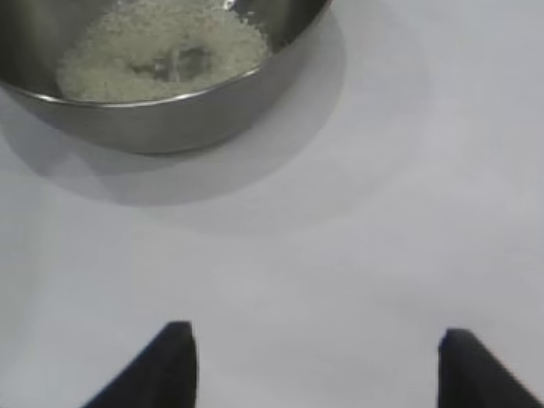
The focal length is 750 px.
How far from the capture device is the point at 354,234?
0.292 m

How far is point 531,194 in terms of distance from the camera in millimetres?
296

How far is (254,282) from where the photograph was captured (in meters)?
0.283

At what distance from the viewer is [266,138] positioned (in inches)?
12.58

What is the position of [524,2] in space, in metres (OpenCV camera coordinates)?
(0.121, -0.097, 0.354)

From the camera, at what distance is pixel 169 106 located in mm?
260

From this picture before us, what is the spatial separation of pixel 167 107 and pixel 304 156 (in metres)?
0.074

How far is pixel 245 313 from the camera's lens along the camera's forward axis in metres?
0.277

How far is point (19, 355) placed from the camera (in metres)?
0.275

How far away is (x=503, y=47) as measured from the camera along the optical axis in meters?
0.339

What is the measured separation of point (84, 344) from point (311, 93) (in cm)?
14.1

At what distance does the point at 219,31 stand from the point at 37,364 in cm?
16.2

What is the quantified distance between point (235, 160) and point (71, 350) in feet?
0.320

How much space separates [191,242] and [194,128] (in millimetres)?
45

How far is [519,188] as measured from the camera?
0.976ft

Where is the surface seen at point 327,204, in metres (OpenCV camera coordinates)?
(0.022, 0.000, 0.300)

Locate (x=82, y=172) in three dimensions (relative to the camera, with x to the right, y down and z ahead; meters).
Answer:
(-0.077, -0.013, 0.316)

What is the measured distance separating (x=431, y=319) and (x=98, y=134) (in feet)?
0.457
